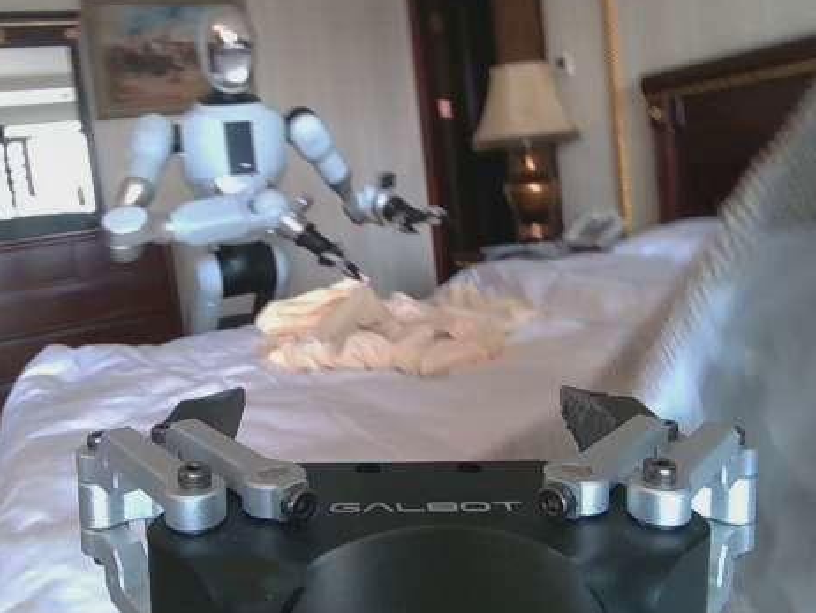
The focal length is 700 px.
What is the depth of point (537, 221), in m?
2.85
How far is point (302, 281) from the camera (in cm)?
387.5
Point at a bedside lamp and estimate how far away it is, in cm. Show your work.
Pixel: (527, 119)
Endpoints: (513, 211), (535, 60)
Size in pixels = √((535 − 513)² + (211 − 60)²) = 153 px
Actual size ≈ 60.7 cm
Depth = focal length × actual size / size in pixels = 700 × 60.7 / 153 = 277.7 cm
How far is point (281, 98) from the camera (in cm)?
382.3
